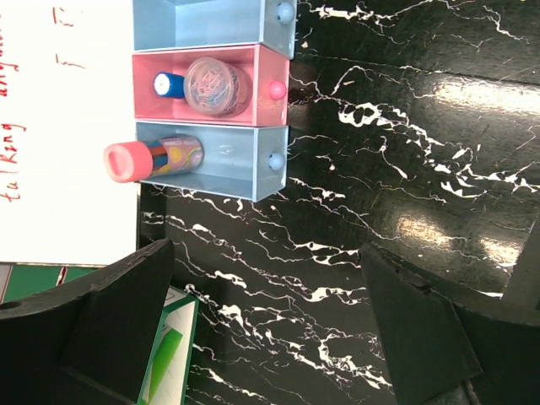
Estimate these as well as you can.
What's the distance to the surface at column 104, row 38 from the camera position?
A: 84.4 cm
B: 40.9 cm
Answer: B
Give the depth of the surface at column 148, row 78 relative to the camera.
A: 14.3 cm
B: 39.0 cm
C: 8.6 cm
D: 23.6 cm
Answer: B
The surface at column 162, row 158 — depth?
A: 165.4 cm
B: 36.7 cm
C: 77.9 cm
D: 351.2 cm
Answer: B
